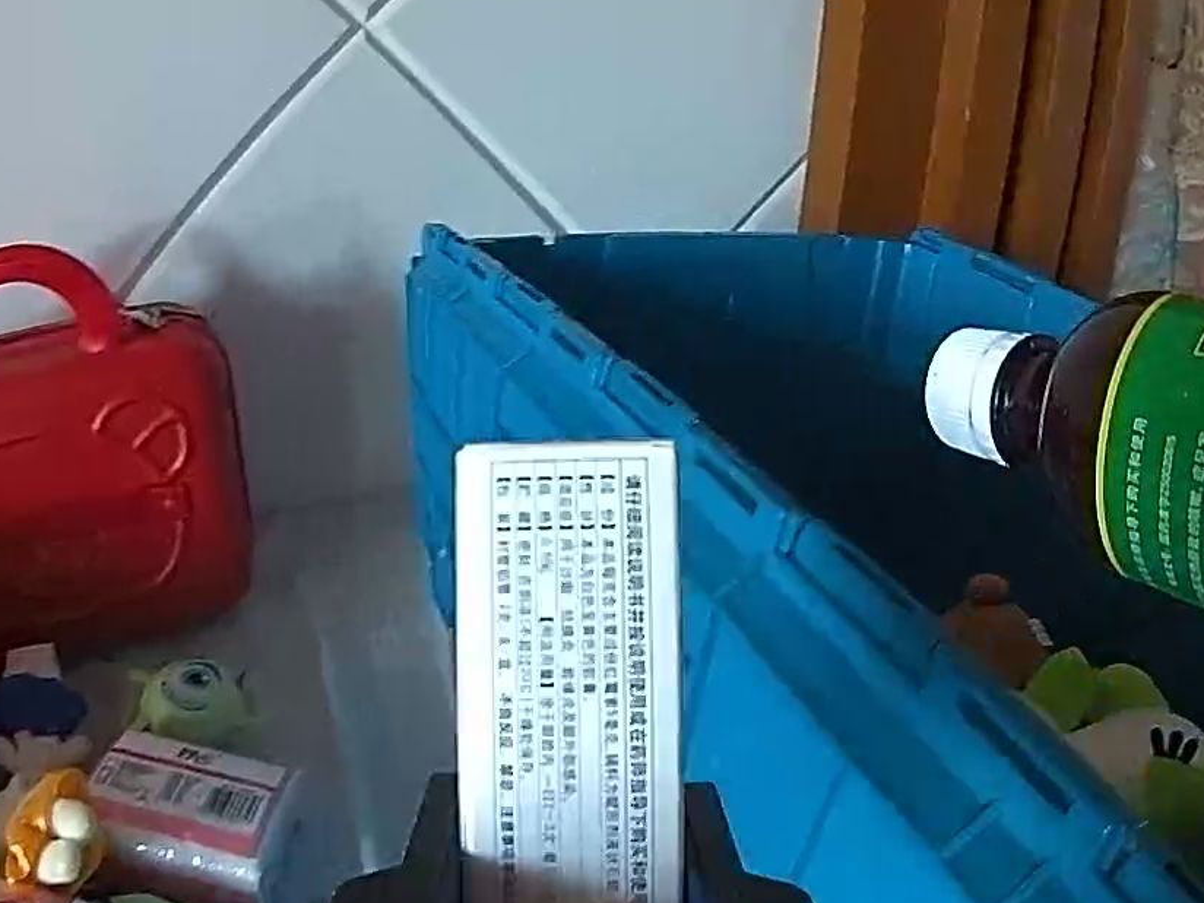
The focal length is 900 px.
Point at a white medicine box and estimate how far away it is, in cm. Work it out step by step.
Pixel: (567, 715)
Opposite edges: (456, 744), (680, 740)
Apparent size = √((680 − 456)² + (744 − 740)²) = 224 px
Actual size ≈ 2.6 cm
Depth = focal length × actual size / apparent size = 900 × 2.6 / 224 = 10.4 cm
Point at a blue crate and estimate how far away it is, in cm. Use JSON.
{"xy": [859, 700], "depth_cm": 19.8}
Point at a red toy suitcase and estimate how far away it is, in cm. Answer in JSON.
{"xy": [48, 481], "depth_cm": 48.9}
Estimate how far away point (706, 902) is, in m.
0.095
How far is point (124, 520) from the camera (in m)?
0.528
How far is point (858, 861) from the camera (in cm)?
19.8
